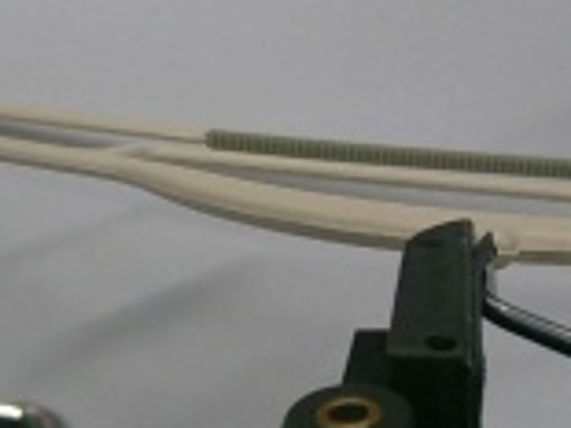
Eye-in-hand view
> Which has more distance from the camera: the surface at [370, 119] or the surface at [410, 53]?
surface at [410, 53]
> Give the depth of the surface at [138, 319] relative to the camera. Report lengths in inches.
7.7
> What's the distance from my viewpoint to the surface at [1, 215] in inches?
8.8
